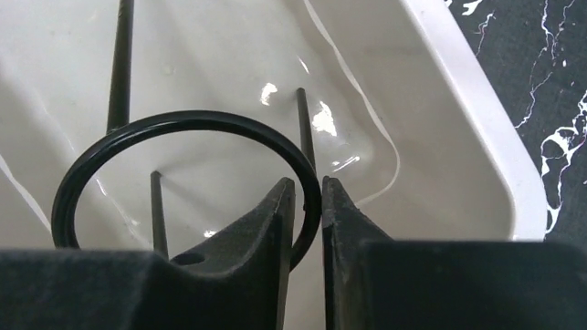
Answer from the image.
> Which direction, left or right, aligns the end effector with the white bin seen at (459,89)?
right
